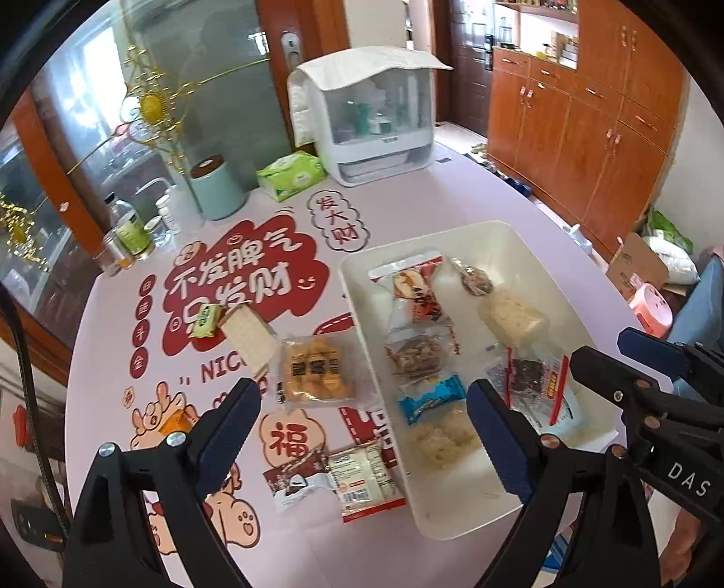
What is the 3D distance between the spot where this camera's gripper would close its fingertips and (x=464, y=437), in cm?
17.4

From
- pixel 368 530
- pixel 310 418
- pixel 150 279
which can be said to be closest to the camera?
pixel 368 530

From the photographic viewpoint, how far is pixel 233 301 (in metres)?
0.41

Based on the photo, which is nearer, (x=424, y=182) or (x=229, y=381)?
(x=229, y=381)

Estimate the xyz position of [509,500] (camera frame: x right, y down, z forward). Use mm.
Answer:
(155, 202, 205)

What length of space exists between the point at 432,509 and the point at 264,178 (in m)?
0.63

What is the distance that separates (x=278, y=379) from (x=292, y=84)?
54.5 cm

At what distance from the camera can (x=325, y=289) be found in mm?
398

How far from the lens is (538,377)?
23.8cm

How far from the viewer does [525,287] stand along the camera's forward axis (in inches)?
12.49

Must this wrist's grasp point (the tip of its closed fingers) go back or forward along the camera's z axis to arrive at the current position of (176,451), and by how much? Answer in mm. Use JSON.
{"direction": "back", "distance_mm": 70}

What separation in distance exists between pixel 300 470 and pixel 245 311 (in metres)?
0.23

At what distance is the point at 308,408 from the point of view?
0.984ft

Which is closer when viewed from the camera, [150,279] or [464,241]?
[464,241]

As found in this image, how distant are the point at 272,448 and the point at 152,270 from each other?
0.49 metres

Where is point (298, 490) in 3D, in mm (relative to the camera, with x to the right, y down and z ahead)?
(-62, 186, 232)

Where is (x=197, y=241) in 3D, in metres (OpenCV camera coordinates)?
(-0.354, -0.141, 0.519)

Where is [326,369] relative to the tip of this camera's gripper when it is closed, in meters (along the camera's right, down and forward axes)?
(-0.035, 0.031, 0.155)

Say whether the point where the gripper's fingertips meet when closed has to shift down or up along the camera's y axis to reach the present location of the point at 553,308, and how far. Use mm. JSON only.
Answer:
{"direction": "up", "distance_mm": 33}

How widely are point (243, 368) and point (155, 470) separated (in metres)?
0.30

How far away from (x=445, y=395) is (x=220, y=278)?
1.308ft

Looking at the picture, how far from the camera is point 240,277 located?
435 mm

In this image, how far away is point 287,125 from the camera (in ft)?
1.81

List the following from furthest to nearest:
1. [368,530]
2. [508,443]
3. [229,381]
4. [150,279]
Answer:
[150,279] > [229,381] > [368,530] > [508,443]

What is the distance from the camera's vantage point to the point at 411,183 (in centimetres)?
53.6

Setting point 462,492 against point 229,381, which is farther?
point 229,381

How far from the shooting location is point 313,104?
0.42 m
